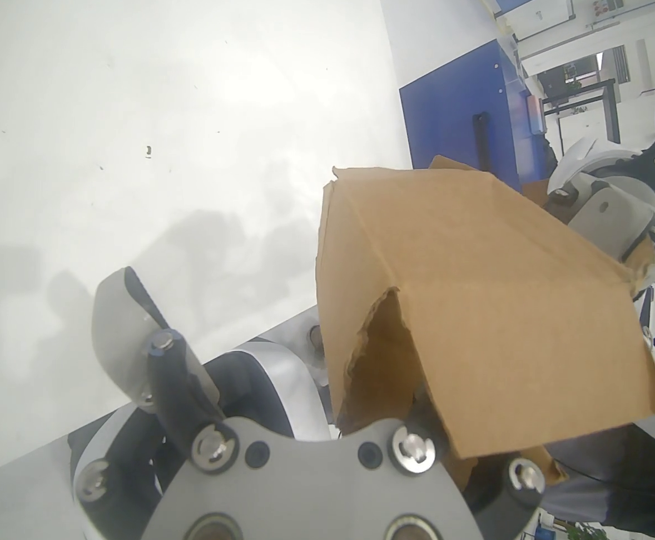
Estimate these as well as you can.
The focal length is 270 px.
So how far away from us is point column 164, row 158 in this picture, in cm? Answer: About 24.5 cm
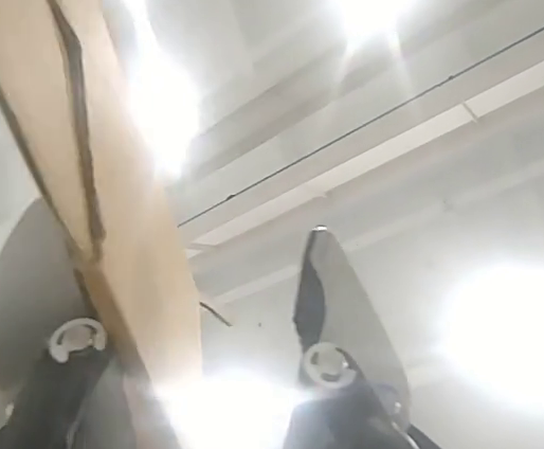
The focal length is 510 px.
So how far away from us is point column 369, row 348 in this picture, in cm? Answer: About 9.8 cm
